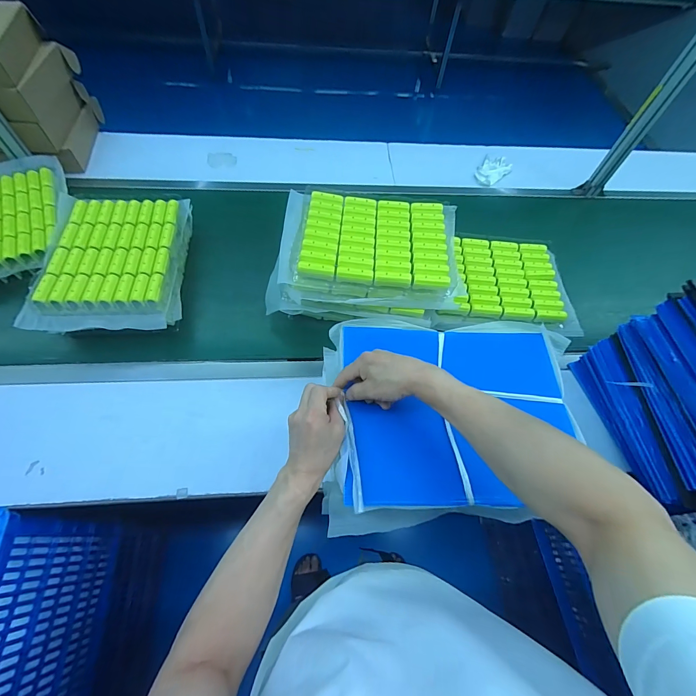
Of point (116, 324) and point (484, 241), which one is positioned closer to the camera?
point (116, 324)

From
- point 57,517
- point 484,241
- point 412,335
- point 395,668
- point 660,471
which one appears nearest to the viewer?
point 395,668

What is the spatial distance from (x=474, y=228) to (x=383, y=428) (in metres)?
0.825

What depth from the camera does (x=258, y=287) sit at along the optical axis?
36.54 inches

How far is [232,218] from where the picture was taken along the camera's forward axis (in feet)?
3.326

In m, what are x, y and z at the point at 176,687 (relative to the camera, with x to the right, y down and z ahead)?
(-0.150, 0.296, 0.299)

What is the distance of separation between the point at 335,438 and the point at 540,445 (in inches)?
9.53

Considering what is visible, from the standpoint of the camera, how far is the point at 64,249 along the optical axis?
797 millimetres

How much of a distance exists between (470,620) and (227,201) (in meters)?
1.083

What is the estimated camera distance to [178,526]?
121.2cm

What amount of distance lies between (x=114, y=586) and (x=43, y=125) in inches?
51.63

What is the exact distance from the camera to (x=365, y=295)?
759 millimetres

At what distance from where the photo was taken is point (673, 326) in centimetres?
62.3

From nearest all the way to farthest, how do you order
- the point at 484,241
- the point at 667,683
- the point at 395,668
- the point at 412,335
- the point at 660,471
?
1. the point at 667,683
2. the point at 395,668
3. the point at 412,335
4. the point at 660,471
5. the point at 484,241

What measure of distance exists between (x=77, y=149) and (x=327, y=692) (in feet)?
4.829

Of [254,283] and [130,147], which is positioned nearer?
[254,283]

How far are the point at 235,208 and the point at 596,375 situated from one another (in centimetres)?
105.5

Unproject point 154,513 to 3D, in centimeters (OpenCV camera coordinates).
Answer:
(-64.4, 55.1, 113.7)

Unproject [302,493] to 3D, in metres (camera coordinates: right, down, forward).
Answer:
(-0.057, 0.184, 0.431)

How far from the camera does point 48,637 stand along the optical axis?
69.4cm

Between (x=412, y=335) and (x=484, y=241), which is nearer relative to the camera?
(x=412, y=335)

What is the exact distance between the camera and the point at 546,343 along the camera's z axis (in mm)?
575

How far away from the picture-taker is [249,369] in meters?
0.786
